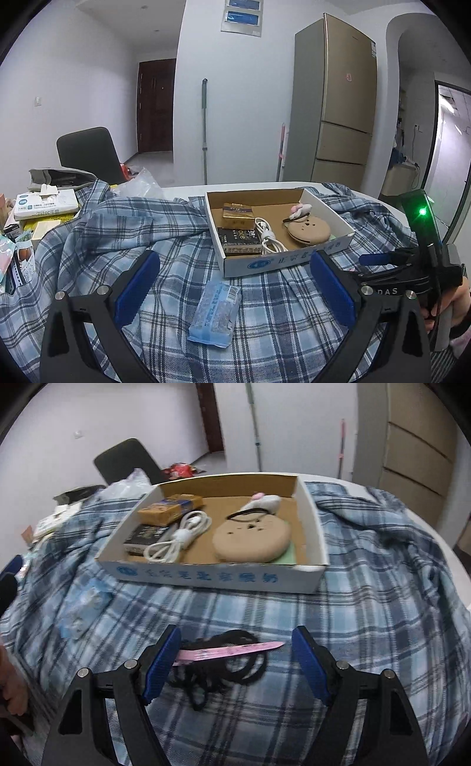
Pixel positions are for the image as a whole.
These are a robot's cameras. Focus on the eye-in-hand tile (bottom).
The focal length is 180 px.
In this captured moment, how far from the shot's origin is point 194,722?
10.1 cm

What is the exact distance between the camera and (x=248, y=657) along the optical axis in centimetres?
12.9

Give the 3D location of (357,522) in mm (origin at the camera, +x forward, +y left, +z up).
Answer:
(198, -171, 79)

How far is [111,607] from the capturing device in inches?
6.89

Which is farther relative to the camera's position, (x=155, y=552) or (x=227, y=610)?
(x=155, y=552)

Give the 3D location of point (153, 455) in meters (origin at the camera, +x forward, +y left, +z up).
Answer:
(1.895, 1.123, 1.733)

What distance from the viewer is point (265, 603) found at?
6.25 inches

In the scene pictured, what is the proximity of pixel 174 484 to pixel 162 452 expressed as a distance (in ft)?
8.70

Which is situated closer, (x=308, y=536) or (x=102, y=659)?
(x=102, y=659)

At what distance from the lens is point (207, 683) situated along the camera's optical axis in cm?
11.4

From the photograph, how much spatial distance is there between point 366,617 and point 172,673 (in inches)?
6.72

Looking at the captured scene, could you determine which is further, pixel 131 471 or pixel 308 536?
pixel 131 471

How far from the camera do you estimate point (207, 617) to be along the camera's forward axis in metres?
0.16

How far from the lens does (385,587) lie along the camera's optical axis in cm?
14.7

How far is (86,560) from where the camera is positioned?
23.8cm

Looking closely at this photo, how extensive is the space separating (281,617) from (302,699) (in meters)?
0.07

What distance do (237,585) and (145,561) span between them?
12.9 cm
